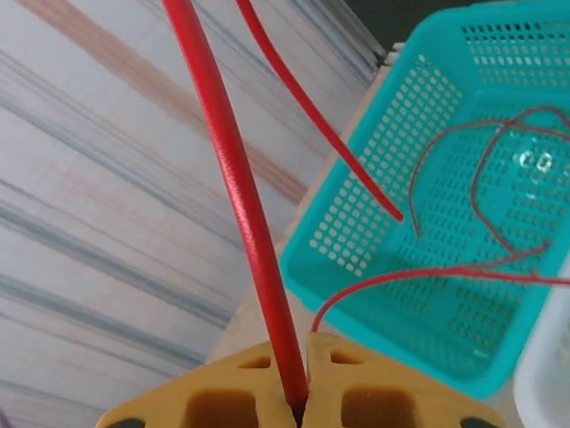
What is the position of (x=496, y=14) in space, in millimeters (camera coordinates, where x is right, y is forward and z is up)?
(214, 486, 201)

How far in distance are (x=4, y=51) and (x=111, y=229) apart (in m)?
0.241

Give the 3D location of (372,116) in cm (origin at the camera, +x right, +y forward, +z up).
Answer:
(9.5, 53.8, 10.6)

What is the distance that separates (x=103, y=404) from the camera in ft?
2.308

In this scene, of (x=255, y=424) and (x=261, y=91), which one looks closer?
(x=255, y=424)

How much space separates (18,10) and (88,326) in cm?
39.1

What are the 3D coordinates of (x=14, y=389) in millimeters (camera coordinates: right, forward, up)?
(-333, 639, -215)

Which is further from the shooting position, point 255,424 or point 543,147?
point 543,147

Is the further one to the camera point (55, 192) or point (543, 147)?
point (55, 192)

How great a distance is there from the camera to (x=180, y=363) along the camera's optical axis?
2.490 feet

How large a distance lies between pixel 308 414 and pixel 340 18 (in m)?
0.736

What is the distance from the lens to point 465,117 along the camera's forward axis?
57.9 cm

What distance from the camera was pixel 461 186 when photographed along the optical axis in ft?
1.768

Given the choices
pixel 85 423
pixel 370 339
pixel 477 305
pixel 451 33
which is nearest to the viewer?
pixel 370 339

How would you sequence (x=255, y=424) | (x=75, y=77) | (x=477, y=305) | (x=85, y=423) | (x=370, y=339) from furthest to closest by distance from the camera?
(x=85, y=423) > (x=75, y=77) > (x=477, y=305) > (x=370, y=339) > (x=255, y=424)

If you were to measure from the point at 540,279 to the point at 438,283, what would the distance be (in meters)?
0.177

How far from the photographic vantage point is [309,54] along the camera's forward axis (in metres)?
0.742

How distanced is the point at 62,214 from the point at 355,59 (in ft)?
1.598

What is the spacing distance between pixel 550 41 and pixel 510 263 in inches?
8.62

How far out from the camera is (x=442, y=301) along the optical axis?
494 millimetres

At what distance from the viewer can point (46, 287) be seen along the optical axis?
62.7 cm

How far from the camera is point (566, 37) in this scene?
45.1cm

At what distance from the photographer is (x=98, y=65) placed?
0.592m
